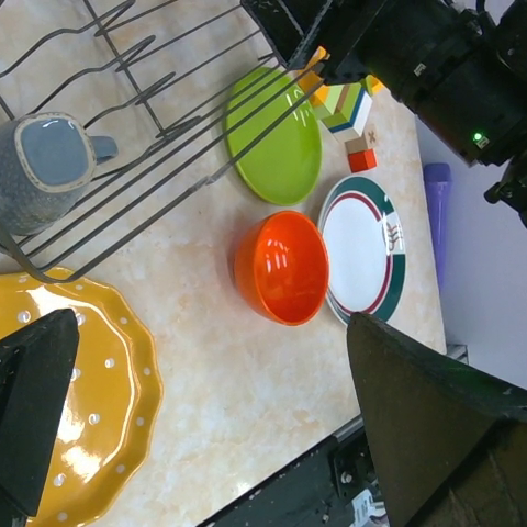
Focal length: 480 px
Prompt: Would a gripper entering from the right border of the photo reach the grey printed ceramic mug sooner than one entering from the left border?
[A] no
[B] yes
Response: A

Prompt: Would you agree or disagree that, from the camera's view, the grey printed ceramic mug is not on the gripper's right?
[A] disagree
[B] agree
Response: B

